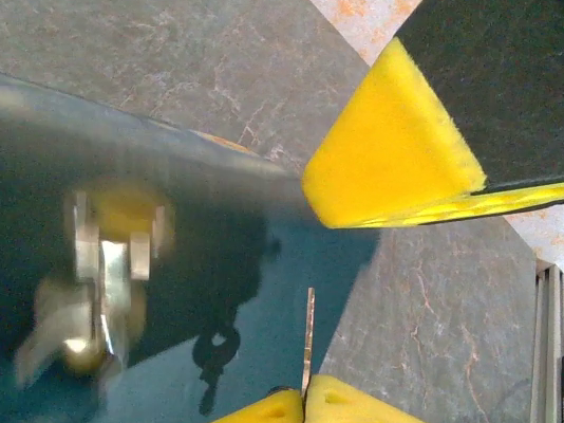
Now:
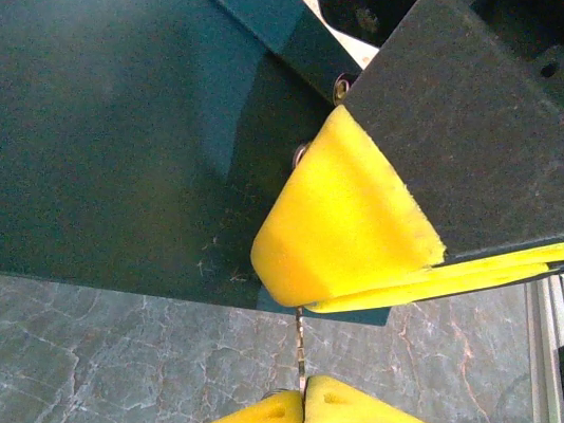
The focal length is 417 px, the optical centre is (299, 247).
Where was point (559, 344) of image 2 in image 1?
[563, 353]
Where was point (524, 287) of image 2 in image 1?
[535, 294]
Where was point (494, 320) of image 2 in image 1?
[503, 326]
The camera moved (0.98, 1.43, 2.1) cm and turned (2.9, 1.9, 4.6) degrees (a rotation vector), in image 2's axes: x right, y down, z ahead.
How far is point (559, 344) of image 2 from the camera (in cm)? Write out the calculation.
In image 1: (563, 353)
Lens distortion: small
Without the rotation = (563, 353) rotated by (-2.9, -1.9, -4.6) degrees = (556, 352)
Shift in y = 352 - 344 = 8 px, too small to triangulate
Depth ≈ 48.4 cm
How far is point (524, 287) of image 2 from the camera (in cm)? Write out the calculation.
In image 1: (535, 294)
Lens distortion: small
Without the rotation = (535, 294) rotated by (-2.9, -1.9, -4.6) degrees = (522, 296)
Shift in y = 296 - 287 = 9 px, too small to triangulate
Depth ≈ 53.1 cm
